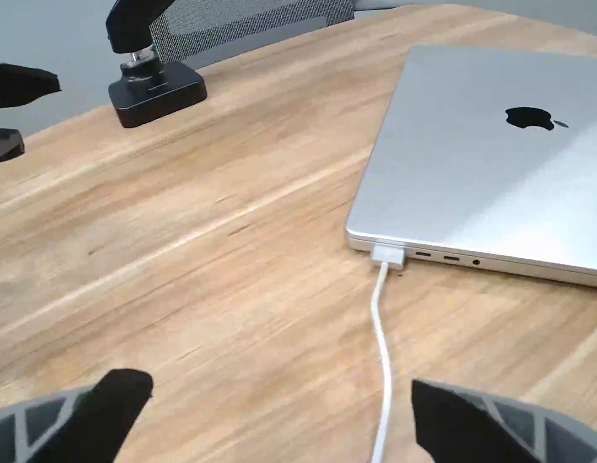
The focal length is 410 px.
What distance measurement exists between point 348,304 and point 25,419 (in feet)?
0.54

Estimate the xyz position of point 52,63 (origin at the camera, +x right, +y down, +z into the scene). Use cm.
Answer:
(-81.7, -57.6, 129.5)

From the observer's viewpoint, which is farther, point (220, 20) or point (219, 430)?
point (220, 20)

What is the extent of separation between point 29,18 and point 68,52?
16.4 centimetres

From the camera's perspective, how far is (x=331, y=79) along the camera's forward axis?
1.451ft

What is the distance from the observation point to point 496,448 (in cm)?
7.4

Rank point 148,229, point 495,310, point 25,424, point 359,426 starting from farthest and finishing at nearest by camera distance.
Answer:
point 148,229 > point 495,310 > point 359,426 > point 25,424

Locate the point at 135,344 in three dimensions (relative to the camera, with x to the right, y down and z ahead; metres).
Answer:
(-0.088, 0.060, 0.210)

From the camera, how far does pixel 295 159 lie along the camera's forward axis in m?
0.33

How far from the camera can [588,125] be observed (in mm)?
293

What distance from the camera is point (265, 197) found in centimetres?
29.6

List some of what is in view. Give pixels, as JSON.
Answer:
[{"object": "cable", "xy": [385, 418]}]

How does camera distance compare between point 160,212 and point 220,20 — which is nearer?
point 160,212

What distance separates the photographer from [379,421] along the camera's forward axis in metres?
0.17

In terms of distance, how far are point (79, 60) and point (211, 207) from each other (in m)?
1.39

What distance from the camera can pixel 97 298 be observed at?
238 millimetres

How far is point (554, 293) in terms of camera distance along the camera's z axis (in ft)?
0.67
